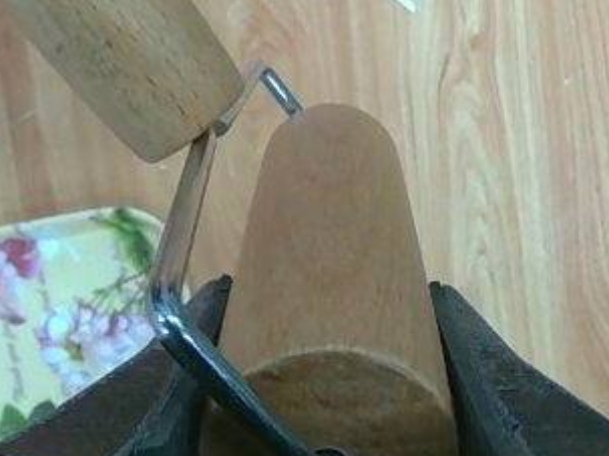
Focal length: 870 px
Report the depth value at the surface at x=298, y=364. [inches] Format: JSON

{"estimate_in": 3.7}

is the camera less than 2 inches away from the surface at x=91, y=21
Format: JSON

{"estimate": false}

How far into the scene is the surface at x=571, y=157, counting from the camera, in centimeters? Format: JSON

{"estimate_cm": 35.7}

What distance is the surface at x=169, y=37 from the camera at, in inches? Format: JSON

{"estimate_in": 4.8}

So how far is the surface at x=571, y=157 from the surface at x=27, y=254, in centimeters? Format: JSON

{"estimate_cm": 23.3}

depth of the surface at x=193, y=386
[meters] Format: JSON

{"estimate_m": 0.099}

